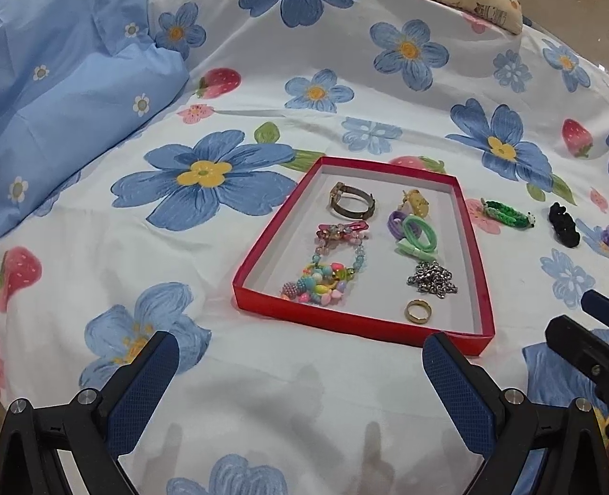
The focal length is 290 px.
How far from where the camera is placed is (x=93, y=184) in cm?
37.2

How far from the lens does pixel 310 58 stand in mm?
540

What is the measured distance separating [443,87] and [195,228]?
0.576 m

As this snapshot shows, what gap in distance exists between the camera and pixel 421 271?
26.6 cm

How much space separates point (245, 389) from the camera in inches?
5.87

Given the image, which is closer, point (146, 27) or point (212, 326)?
point (212, 326)

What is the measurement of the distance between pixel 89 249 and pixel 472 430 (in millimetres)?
361

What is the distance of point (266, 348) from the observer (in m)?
0.169

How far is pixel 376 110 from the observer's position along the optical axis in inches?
21.30

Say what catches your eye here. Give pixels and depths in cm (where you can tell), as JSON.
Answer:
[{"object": "silver chain", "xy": [433, 279]}, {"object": "red tray", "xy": [263, 267], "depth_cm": 27.3}, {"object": "gold ring", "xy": [418, 310]}, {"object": "watch", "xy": [351, 201], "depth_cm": 37.6}, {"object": "beaded necklace", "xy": [324, 283]}, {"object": "flowered bedsheet", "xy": [267, 394], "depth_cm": 14.7}]

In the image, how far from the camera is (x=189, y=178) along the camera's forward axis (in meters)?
0.397

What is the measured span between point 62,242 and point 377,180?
45.2 cm

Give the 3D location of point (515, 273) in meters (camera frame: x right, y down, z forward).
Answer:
(0.239, 0.029, 0.267)

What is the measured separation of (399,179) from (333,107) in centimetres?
24.1

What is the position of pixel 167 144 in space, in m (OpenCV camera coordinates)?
(-0.252, -0.191, 0.473)

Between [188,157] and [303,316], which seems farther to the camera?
[188,157]

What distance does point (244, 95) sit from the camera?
579 millimetres

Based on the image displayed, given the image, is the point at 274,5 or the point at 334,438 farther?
the point at 274,5
